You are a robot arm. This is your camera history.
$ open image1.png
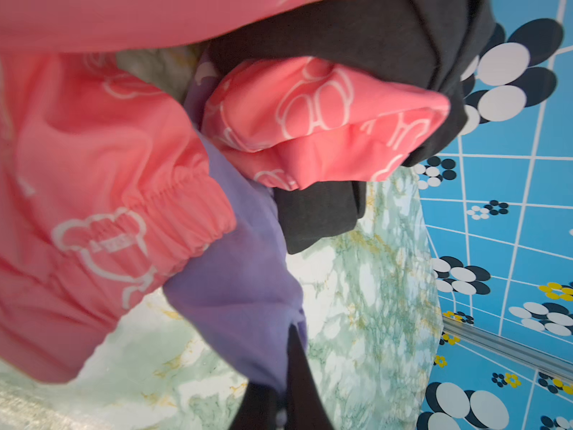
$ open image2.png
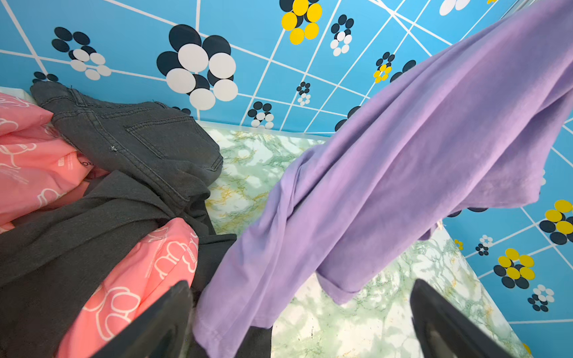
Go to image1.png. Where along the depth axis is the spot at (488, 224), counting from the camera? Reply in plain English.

Around 532 mm.

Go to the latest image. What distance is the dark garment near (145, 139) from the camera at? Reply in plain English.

I'd say 379 mm.

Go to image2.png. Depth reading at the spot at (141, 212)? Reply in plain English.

Approximately 272 mm.

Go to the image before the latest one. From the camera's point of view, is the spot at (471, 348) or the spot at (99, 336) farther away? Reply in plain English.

I think the spot at (471, 348).

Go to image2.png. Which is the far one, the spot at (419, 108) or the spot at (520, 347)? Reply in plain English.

The spot at (520, 347) lies farther out.

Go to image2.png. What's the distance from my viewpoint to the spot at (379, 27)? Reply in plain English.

Roughly 499 mm from the viewpoint.

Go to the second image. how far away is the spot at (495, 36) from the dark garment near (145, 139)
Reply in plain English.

My estimate is 446 mm.

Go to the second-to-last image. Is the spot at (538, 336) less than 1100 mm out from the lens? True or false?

True

